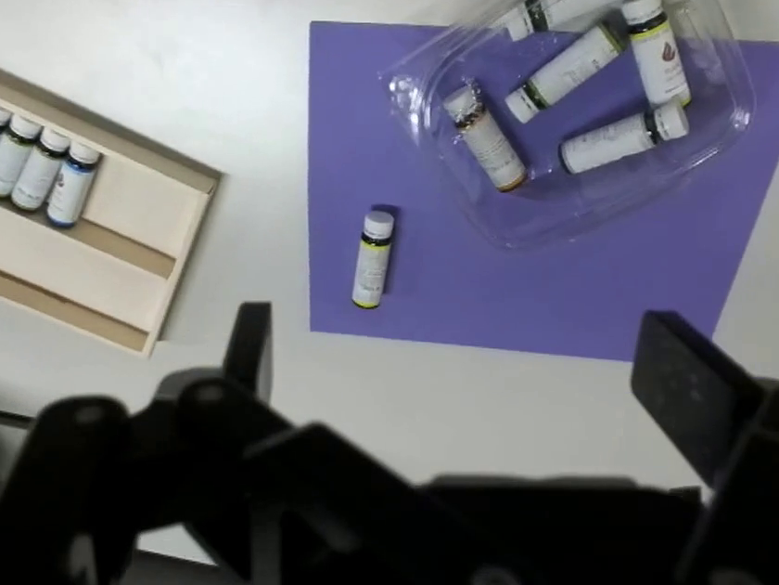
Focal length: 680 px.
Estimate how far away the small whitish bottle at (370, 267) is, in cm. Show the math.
True size ≈ 8.3 cm
Endpoints: (364, 308), (381, 209)
Size in the image = sqrt((381 - 364)^2 + (308 - 209)^2) = 100 px
Distance from the camera = focal length * true size / size in the image = 680 * 8.3 / 100 = 56.4 cm
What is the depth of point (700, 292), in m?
0.530
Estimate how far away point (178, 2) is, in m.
0.471
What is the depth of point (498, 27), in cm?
44.9
